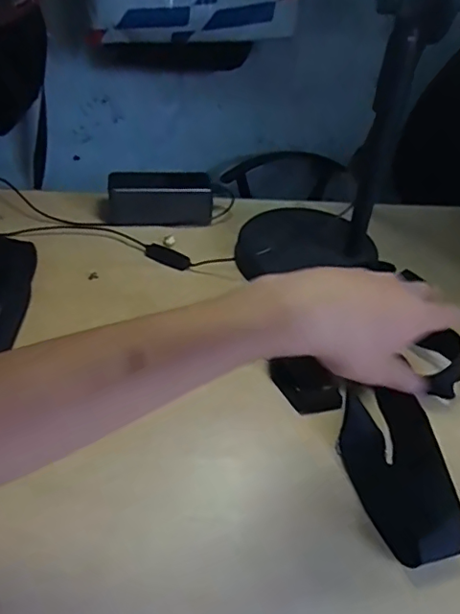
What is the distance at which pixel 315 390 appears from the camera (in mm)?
492

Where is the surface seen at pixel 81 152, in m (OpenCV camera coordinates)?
(-0.346, -0.361, 1.258)

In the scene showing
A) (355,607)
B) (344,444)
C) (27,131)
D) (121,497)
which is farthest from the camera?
(27,131)

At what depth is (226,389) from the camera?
1.569 ft

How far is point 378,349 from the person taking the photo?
312 millimetres

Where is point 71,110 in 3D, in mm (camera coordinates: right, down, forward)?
(-331, -409, 1128)

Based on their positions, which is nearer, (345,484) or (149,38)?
(345,484)

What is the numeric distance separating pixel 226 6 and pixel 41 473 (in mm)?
843

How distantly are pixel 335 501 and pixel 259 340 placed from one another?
19.6cm

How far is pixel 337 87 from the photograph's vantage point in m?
1.227

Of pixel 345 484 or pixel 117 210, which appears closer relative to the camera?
pixel 345 484

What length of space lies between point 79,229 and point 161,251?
11.1cm

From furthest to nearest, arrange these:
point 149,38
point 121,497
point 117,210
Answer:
point 149,38
point 117,210
point 121,497

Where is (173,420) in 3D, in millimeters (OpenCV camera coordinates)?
(-47, 95, 443)

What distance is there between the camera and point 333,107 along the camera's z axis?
1271 millimetres

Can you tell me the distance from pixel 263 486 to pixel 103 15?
0.832 meters

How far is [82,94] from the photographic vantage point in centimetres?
110.1

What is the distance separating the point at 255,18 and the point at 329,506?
851mm

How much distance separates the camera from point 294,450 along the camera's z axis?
1.452 ft

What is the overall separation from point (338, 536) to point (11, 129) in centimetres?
102.8

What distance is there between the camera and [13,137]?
1126 mm

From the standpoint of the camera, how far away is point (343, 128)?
1.339 meters

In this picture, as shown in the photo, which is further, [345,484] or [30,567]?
[345,484]
